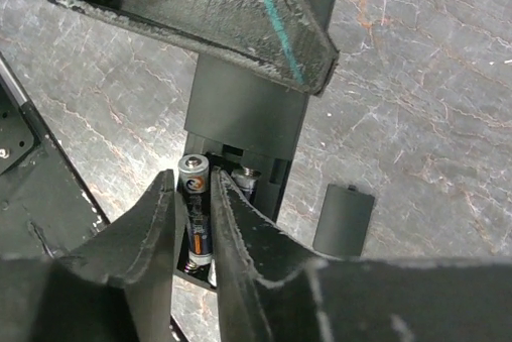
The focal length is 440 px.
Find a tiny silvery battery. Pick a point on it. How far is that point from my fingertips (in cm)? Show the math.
Where the fingertips would meet: at (193, 178), depth ~ 14.9 cm
Tiny silvery battery: at (195, 162), depth ~ 14.1 cm
Ahead = object depth - fingertip depth = 14.1 - 14.9 = -0.8 cm
Right of the fingertips ~ 0.1 cm
Down from the fingertips ~ -0.6 cm
Straight-line distance = sqrt(ahead**2 + right**2 + down**2) = sqrt((-0.8)**2 + 0.1**2 + (-0.6)**2) = 1.0 cm
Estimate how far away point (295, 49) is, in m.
0.125
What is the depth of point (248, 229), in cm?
9.2
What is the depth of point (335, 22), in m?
0.394
